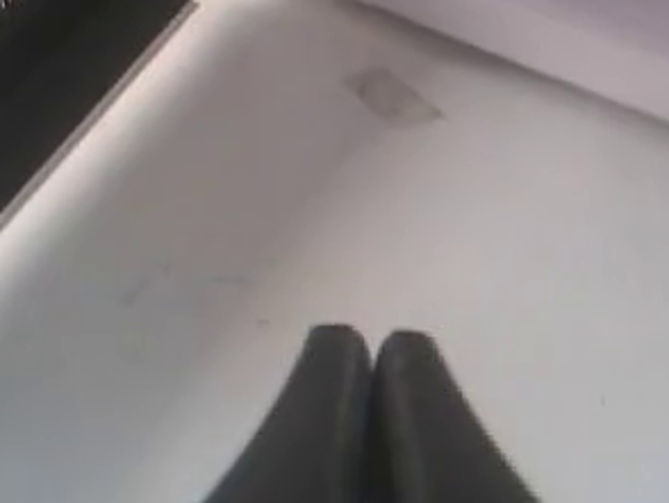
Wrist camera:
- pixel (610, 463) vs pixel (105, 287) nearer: Pixel (610, 463).
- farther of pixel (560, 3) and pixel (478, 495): Pixel (560, 3).
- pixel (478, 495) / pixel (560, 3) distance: 39 centimeters.
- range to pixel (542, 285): 44 centimeters.
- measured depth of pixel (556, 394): 41 centimeters.
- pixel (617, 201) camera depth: 45 centimeters.
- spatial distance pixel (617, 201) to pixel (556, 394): 9 centimeters.
